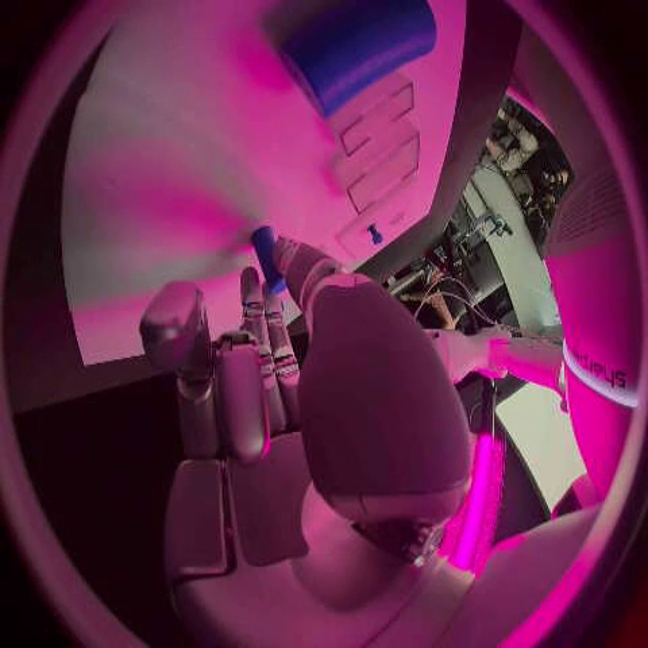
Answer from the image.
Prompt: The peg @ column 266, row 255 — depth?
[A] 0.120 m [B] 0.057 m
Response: A

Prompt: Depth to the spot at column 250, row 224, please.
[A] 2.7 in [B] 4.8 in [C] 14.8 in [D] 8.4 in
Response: B

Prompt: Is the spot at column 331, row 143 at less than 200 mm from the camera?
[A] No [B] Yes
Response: B

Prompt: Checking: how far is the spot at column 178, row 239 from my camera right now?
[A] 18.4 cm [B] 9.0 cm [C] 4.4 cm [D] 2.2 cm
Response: B

